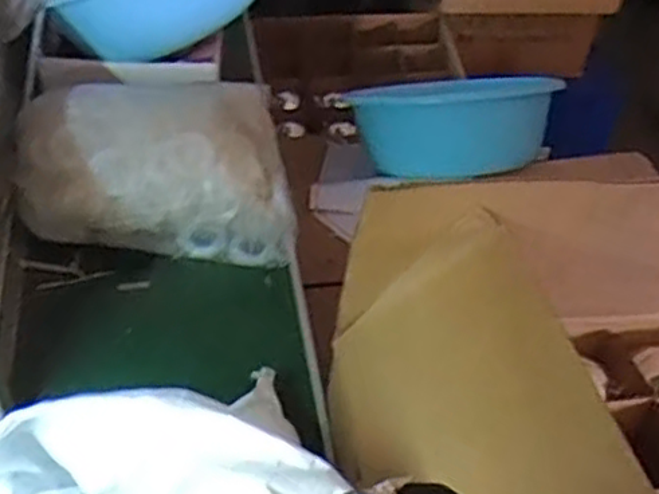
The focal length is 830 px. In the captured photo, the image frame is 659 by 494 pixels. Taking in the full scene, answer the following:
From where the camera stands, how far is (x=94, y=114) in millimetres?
963

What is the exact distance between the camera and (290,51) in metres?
1.84

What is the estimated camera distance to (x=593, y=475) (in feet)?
1.89

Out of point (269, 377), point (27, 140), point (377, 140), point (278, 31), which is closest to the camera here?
point (269, 377)

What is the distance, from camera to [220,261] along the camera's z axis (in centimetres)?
104.3

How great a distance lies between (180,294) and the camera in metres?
1.03

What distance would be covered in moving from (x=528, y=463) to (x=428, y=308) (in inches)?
6.45

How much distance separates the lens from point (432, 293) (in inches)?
28.60

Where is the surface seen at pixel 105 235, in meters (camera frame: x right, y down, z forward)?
(-0.275, -0.014, 1.009)

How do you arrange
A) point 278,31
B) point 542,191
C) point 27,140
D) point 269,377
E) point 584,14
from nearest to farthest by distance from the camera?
point 542,191 < point 269,377 < point 27,140 < point 278,31 < point 584,14

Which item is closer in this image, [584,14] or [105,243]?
[105,243]

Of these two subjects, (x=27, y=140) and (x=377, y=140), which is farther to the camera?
(x=377, y=140)

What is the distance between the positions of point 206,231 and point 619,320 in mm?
503

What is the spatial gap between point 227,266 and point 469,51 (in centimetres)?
134.2

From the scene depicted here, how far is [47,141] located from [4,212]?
10.0 centimetres

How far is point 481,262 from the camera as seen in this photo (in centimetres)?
74.6

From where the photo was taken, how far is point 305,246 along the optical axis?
4.177 feet

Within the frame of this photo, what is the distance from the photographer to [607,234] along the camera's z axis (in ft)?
2.75

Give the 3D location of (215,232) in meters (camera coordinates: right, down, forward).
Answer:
(-0.143, -0.018, 1.031)

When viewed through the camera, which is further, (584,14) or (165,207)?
(584,14)

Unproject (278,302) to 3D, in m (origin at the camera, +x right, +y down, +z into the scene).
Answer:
(-0.063, 0.069, 1.022)

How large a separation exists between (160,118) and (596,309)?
0.55 meters

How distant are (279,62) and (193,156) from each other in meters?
0.92
